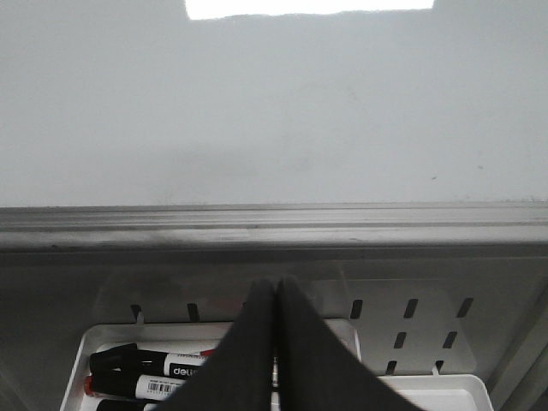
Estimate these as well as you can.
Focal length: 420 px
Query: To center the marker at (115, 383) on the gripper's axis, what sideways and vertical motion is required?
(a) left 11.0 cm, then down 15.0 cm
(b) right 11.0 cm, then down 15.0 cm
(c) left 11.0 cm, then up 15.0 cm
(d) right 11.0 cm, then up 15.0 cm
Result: a
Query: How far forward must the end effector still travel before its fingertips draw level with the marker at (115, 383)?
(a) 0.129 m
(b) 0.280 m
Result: a
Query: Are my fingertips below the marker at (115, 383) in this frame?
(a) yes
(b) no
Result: b
